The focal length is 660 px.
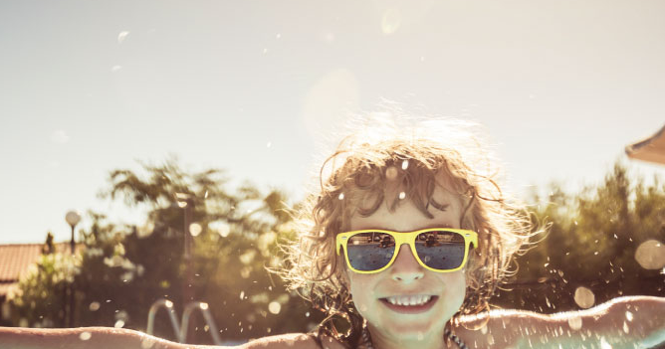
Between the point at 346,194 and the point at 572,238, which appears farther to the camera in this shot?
the point at 572,238

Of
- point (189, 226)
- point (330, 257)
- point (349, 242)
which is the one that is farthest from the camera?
point (189, 226)

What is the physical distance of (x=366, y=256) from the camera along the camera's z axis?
251 cm

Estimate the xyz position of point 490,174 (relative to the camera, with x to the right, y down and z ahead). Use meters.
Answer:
(0.74, 0.00, 3.19)

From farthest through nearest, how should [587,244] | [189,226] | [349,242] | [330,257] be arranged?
1. [189,226]
2. [587,244]
3. [330,257]
4. [349,242]

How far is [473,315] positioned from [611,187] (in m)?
12.4

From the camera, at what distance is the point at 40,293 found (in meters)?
17.8

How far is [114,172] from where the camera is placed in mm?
23965

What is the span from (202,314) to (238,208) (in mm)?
7409

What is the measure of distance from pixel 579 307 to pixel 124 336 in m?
10.9

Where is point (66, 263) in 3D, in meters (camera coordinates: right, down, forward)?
(-7.44, 2.50, 17.87)

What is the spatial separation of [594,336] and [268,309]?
38.7 ft

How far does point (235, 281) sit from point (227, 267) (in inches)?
33.1

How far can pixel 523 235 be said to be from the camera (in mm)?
3609

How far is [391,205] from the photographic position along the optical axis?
8.74 feet

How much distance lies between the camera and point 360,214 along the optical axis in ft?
8.96

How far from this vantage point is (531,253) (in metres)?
13.0

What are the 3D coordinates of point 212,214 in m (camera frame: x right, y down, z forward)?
(-4.11, 1.37, 22.23)

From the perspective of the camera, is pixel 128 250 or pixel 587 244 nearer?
pixel 587 244

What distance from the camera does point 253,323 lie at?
14.5 metres

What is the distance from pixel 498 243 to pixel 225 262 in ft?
52.3

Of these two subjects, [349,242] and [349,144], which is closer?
[349,242]

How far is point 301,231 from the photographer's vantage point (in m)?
3.33
